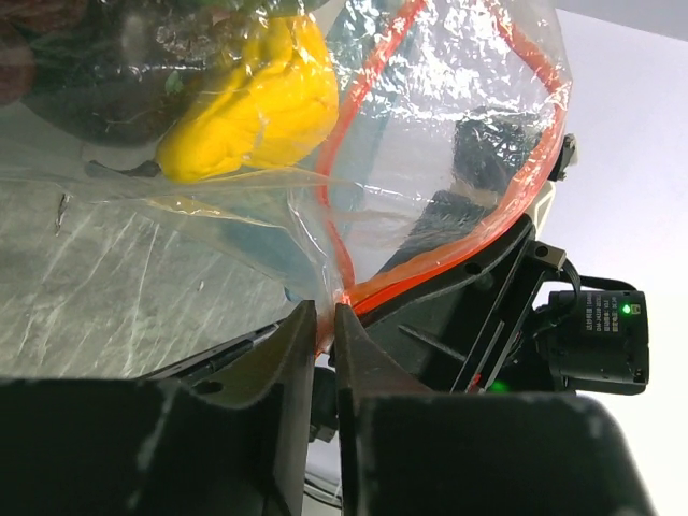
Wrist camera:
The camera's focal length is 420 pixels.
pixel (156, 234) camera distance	28.3 cm.
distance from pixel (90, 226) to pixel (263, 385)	19.4 cm.
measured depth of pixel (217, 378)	8.0 cm.
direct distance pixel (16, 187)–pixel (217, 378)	15.7 cm.
